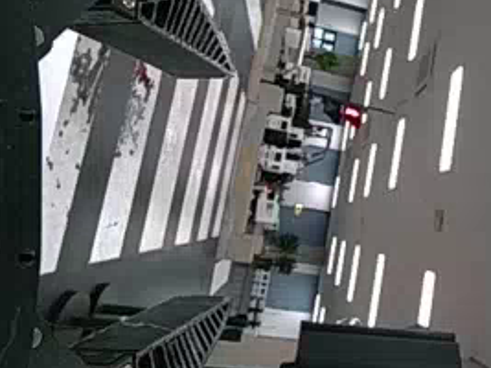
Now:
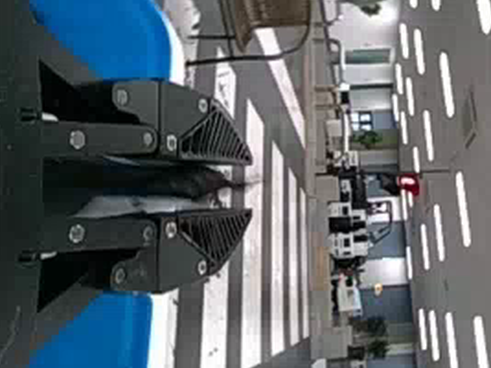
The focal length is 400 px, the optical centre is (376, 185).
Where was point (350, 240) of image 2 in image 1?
[282, 155]
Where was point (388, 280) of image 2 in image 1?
[311, 204]
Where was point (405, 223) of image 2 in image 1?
[341, 153]
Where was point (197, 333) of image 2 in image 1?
[97, 204]
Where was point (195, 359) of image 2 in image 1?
[91, 226]
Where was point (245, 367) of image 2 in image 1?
[144, 248]
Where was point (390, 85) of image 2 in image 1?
[364, 10]
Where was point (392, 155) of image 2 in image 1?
[346, 83]
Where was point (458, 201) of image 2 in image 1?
[395, 145]
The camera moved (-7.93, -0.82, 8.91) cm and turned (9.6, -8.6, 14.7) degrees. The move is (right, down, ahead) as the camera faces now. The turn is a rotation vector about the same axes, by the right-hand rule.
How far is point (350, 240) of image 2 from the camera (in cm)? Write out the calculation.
In image 1: (282, 155)
Lens distortion: small
Without the rotation = (282, 155) rotated by (-9.6, 8.6, -14.7) degrees = (347, 238)
Disparity in x = 347 - 350 = -3 px, too small to triangulate
Depth ≈ 916.1 cm
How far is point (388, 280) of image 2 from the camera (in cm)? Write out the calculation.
In image 1: (311, 204)
Lens distortion: small
Without the rotation = (311, 204) rotated by (-9.6, 8.6, -14.7) degrees = (386, 280)
Disparity in x = 386 - 388 = -2 px, too small to triangulate
Depth ≈ 1213.7 cm
